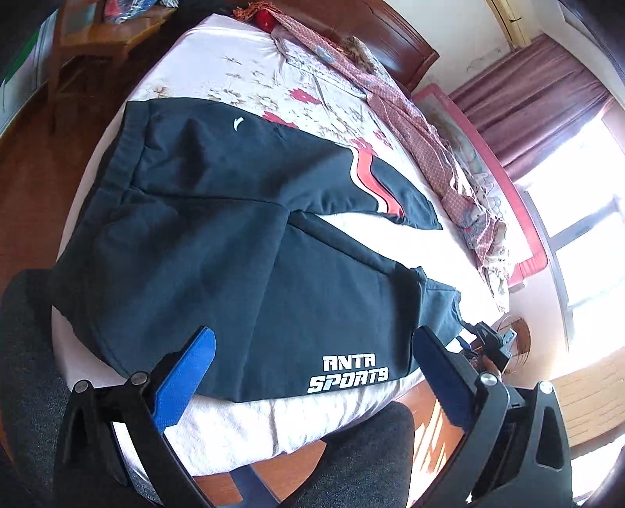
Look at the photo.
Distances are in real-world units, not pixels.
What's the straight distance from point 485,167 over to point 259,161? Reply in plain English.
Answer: Around 1.660 m, point to point.
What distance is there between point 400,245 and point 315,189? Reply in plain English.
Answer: Roughly 0.259 m in a straight line.
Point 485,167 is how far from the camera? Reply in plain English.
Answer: I'd estimate 1.239 m.
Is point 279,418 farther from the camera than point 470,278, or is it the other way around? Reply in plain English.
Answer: Point 470,278.
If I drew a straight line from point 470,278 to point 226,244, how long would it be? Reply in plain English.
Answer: Somewhere around 0.878 m.
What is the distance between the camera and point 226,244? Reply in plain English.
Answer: Looks like 0.227 m.
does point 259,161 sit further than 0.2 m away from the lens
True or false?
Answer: true
